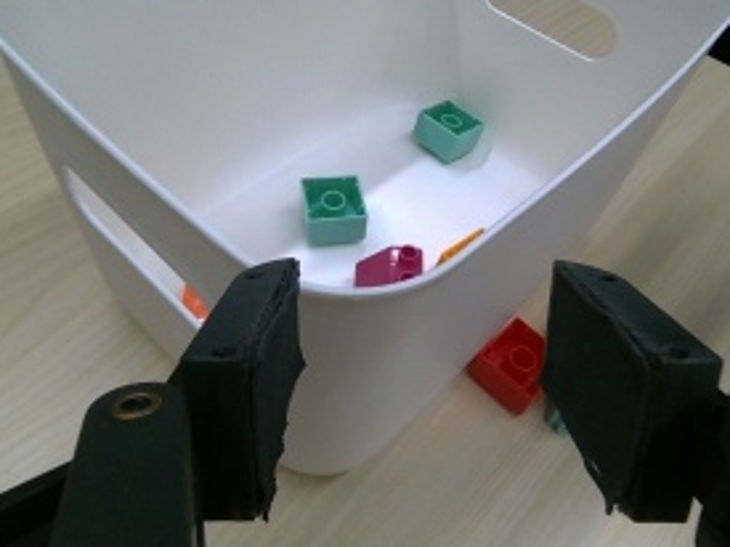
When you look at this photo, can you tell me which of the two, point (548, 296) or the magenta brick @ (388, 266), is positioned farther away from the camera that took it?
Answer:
point (548, 296)
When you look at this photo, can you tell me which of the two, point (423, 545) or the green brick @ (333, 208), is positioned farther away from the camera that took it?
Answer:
the green brick @ (333, 208)
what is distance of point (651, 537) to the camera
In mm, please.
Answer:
243 mm
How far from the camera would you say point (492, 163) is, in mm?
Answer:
373 mm
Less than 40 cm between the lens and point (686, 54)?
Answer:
yes
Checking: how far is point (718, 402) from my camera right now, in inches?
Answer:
2.7 in
